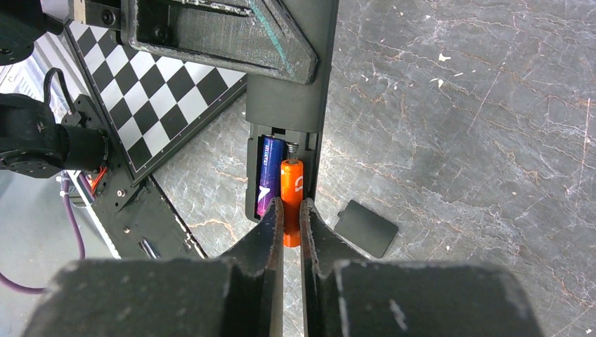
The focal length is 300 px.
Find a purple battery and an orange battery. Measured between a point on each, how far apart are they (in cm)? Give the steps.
Purple battery: at (268, 175), depth ~ 14.7 cm
Orange battery: at (292, 184), depth ~ 13.4 cm
Offset in the image plane ~ 1.2 cm
Depth offset = 14.7 - 13.4 = 1.3 cm
Straight-line distance = sqrt(offset in the image plane**2 + depth offset**2) = sqrt(1.2**2 + 1.3**2) = 1.8 cm
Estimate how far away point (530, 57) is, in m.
0.270
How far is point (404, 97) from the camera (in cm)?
30.8
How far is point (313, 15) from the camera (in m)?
0.127
